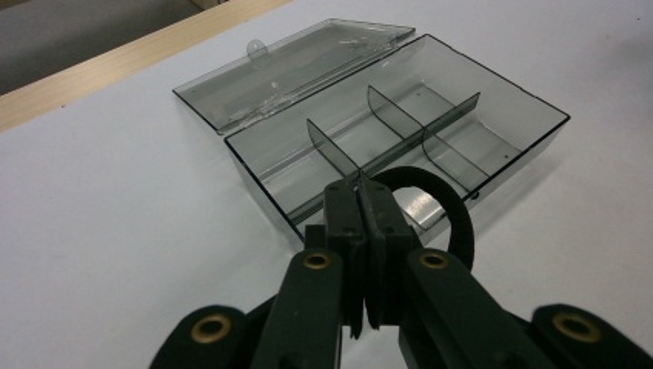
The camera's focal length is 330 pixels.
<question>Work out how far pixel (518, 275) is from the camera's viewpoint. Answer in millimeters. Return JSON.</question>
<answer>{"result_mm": 198}</answer>
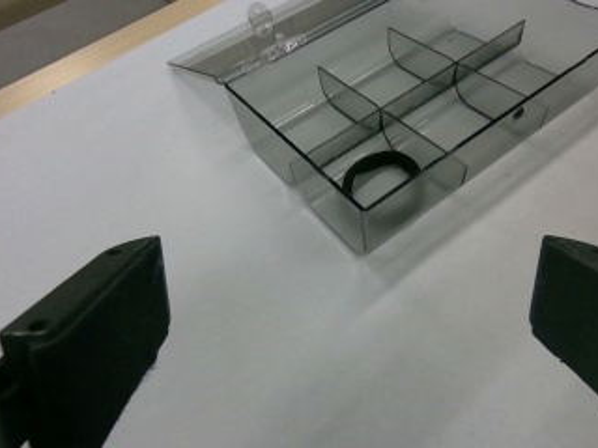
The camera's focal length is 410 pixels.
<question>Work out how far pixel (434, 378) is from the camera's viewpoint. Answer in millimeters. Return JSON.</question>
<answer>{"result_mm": 159}</answer>
